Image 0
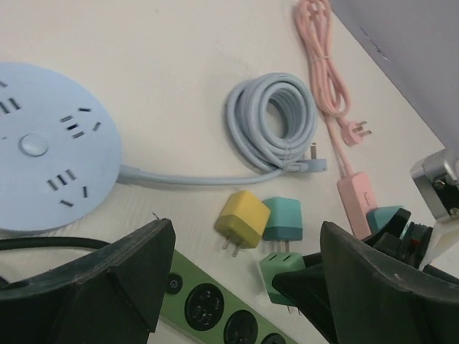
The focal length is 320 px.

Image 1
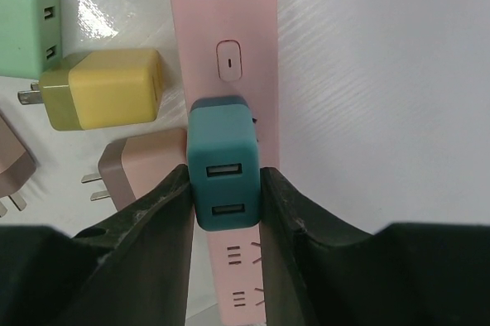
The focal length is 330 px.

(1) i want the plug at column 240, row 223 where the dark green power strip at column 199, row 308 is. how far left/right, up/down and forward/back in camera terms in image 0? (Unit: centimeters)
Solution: Left: 3.0 centimetres / down: 6.2 centimetres / back: 4.6 centimetres
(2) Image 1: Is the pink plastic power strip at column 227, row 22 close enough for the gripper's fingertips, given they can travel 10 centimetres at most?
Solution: Yes
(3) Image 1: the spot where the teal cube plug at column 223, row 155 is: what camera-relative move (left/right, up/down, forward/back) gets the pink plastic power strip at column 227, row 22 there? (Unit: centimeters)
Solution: Left: 0.1 centimetres / down: 5.2 centimetres / back: 2.0 centimetres
